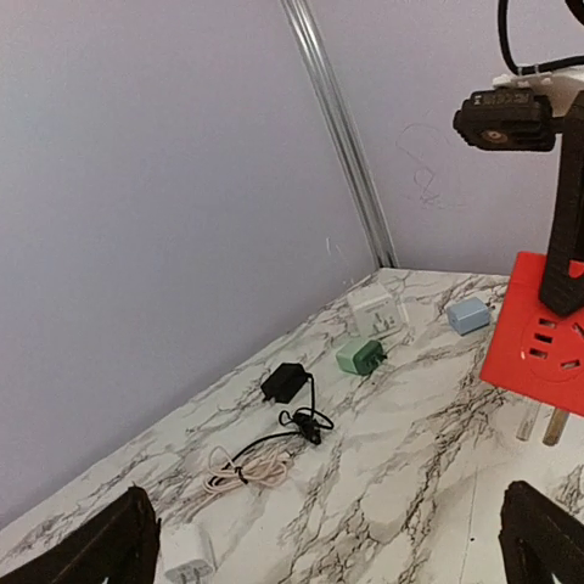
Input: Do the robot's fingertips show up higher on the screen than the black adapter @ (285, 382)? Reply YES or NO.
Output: NO
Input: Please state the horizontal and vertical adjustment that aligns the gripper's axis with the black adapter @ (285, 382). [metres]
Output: 0.048 left, then 0.203 down
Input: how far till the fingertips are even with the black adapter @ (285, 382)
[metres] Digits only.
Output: 0.336
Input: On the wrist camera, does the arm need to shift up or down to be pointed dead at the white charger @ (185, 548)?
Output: down
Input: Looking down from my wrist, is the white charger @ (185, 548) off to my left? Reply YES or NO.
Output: YES
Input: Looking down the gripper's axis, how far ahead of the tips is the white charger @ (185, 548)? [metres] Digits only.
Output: 0.112
